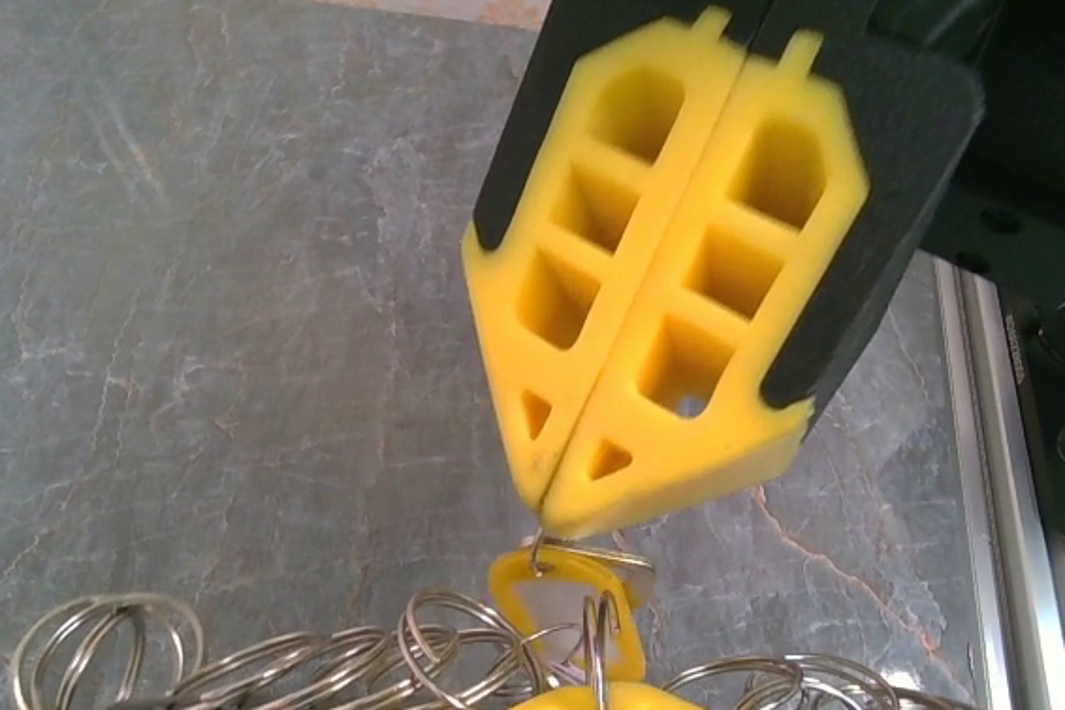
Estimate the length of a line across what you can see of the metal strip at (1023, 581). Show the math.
True size ≈ 1.9 cm
Edge pixels: (1003, 585), (1051, 576)
Size in the image = √((1051 - 1003)² + (585 - 576)²) = 49 px
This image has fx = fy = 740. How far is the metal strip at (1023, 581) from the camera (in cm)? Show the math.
Distance from the camera = focal length × true size / size in the image = 740 × 1.9 / 49 = 28.7 cm
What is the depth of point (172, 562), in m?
0.27
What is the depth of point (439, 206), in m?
0.40
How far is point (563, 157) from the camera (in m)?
0.09
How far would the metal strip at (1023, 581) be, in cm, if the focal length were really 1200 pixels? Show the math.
Distance from the camera = focal length × true size / size in the image = 1200 × 1.9 / 49 = 46.5 cm
